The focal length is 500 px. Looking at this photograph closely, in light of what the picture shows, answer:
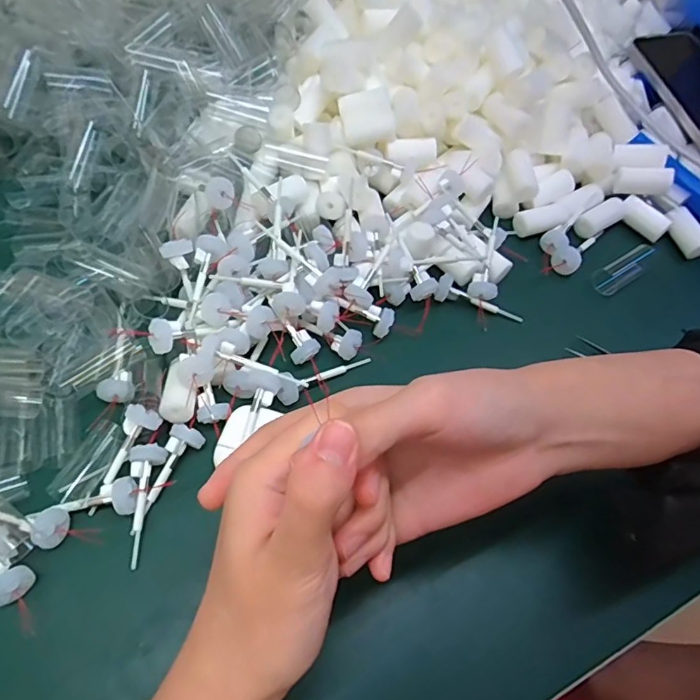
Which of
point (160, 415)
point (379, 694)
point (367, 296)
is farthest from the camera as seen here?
point (367, 296)

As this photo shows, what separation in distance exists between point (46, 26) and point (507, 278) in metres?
0.425

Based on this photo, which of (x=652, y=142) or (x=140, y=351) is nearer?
(x=140, y=351)

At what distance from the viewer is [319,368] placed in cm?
33.8

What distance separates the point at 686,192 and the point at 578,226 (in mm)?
95

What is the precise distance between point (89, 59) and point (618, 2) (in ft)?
1.722

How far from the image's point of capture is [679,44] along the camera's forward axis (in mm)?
537

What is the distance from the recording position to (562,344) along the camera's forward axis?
14.46 inches

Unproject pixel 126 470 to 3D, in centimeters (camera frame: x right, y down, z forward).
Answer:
(-13.1, 7.1, 28.9)

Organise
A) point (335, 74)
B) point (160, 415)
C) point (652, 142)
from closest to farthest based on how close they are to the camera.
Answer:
point (160, 415) → point (335, 74) → point (652, 142)

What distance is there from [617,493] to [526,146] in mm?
299

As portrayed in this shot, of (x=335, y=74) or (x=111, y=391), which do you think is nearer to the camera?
(x=111, y=391)

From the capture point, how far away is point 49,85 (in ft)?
1.346

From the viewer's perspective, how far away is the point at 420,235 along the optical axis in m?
0.362

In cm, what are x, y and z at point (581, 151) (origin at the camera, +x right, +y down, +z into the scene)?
(19.5, -16.7, 43.8)

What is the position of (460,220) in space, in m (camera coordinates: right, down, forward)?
(0.086, -0.100, 0.401)

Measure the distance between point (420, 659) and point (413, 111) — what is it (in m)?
0.384

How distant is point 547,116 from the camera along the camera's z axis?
43.0 centimetres

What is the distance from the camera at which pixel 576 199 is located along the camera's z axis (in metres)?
0.427

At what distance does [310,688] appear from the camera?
0.248 m

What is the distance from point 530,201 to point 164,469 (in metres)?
0.351

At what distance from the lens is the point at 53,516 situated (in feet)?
0.886

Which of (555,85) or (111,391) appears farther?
(555,85)
